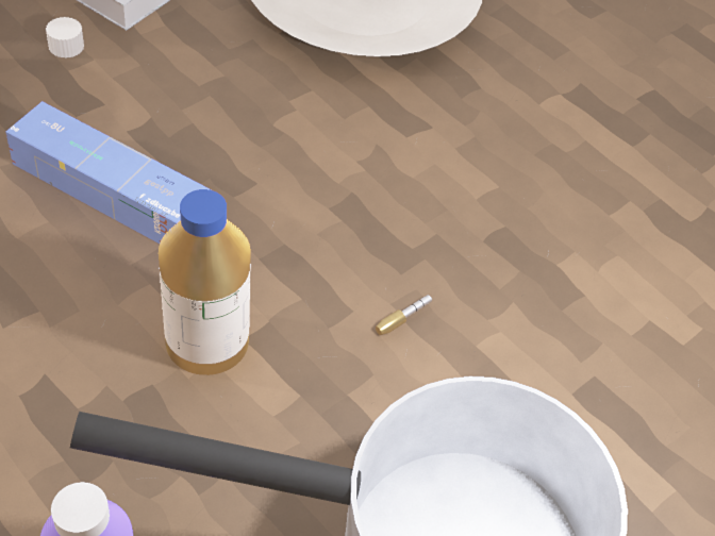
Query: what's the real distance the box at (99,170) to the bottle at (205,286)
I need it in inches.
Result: 7.8
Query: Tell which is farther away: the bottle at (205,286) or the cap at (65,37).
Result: cap
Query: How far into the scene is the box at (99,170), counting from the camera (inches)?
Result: 36.0
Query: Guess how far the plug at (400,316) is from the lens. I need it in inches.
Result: 34.8
